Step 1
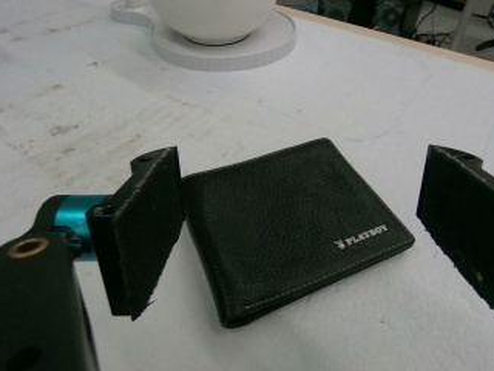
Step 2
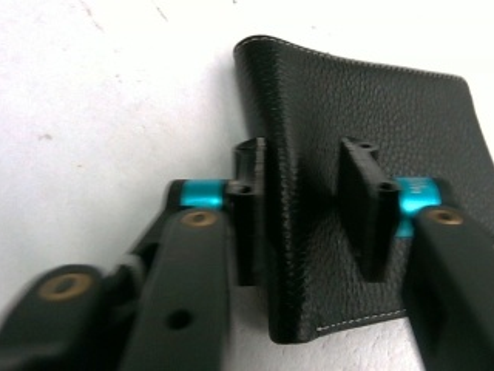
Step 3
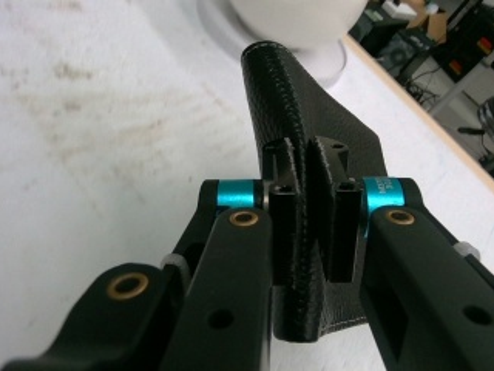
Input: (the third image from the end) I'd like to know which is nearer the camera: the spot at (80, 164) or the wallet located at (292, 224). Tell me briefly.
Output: The wallet located at (292, 224) sits closer.
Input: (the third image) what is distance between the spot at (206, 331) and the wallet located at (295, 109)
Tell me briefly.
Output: About 3.7 in, straight-line.
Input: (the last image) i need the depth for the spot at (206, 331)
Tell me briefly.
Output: Maybe 1.9 in.
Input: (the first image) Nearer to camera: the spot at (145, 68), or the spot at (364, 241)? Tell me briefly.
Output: The spot at (364, 241) is closer to the camera.
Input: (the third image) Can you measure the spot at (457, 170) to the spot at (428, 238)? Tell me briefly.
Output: Around 13.7 in, point to point.
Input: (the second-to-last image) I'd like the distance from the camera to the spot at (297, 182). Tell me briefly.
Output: 3.7 in, roughly.
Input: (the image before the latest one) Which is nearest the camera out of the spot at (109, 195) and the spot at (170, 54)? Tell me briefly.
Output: The spot at (109, 195) is the nearer one.
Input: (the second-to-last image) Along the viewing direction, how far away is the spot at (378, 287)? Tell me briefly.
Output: Roughly 3.6 in from the viewpoint.
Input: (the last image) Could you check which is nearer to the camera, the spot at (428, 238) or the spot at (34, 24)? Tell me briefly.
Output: Going with the spot at (428, 238).
